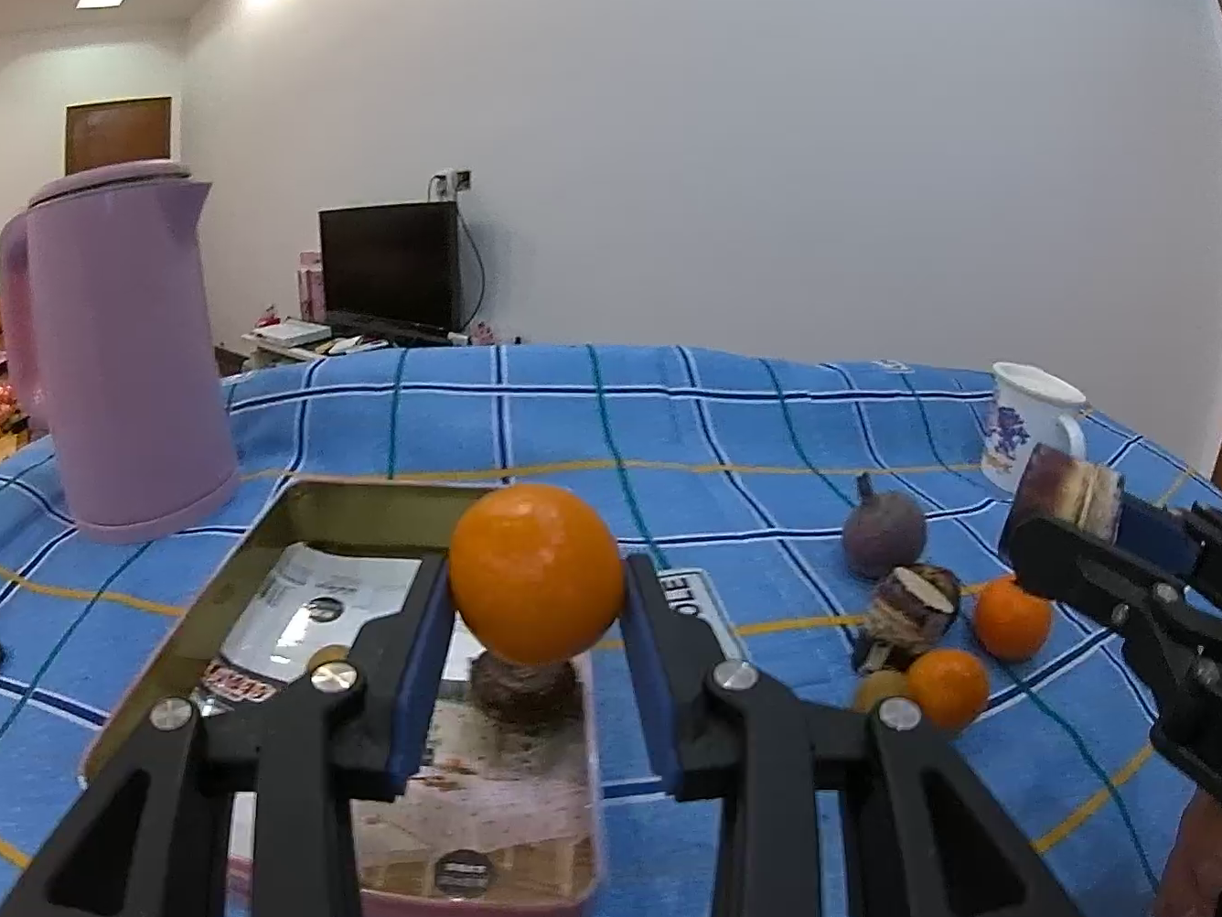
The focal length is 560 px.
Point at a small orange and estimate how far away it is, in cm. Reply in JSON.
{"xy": [533, 556], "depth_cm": 10.3}
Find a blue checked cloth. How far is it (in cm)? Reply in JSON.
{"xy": [716, 441], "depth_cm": 40.7}
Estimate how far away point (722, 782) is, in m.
0.064
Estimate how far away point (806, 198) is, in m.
1.194
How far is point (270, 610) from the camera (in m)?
0.233
